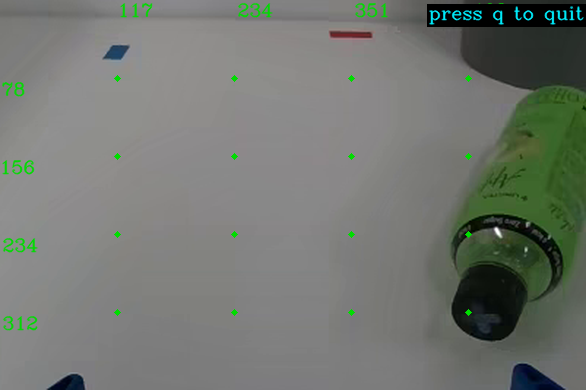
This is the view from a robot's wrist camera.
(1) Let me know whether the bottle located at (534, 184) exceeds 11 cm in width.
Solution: No
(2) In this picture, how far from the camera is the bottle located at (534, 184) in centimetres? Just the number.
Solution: 29.2
